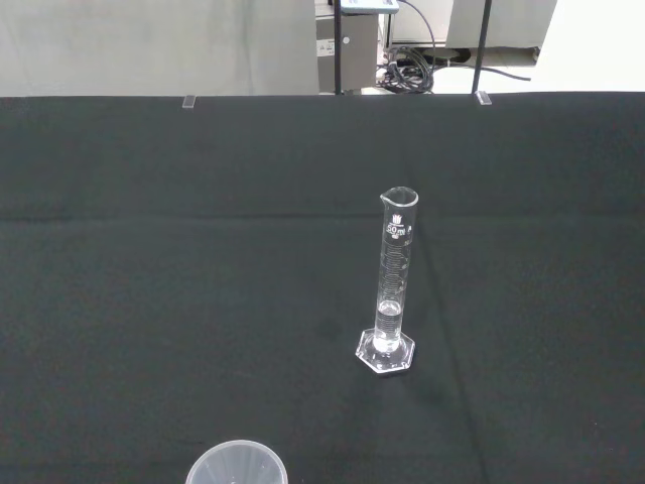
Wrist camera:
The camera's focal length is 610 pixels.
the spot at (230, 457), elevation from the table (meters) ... 0.128
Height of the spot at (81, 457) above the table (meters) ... 0.000
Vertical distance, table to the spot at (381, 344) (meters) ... 0.024
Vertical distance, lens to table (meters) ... 0.502
